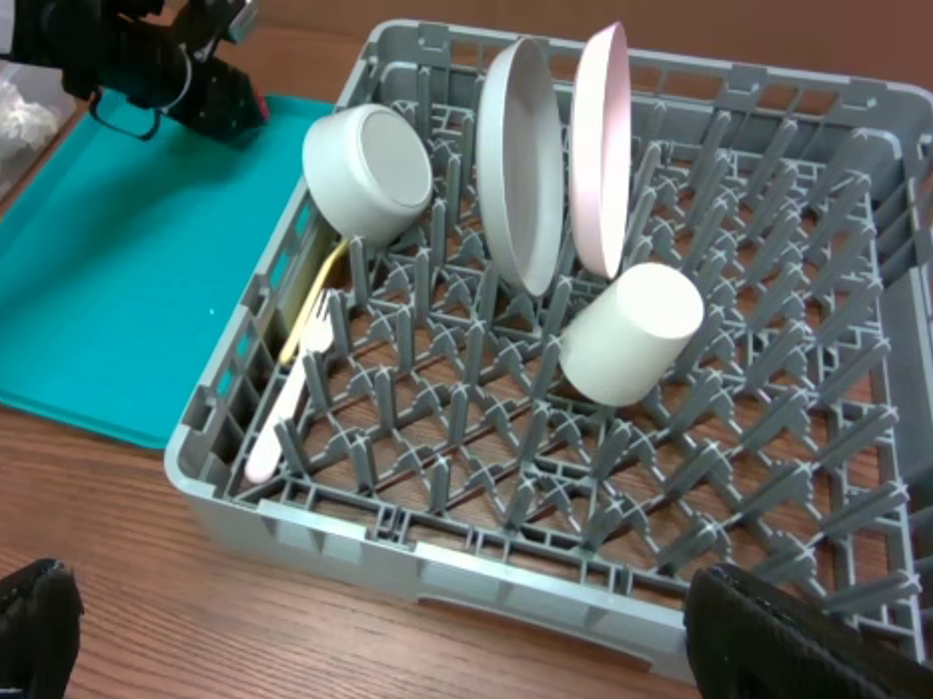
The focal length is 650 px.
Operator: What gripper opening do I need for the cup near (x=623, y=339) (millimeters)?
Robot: 62mm
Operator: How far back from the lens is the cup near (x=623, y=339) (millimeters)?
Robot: 412mm
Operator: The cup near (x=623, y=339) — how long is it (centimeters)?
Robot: 10.2cm
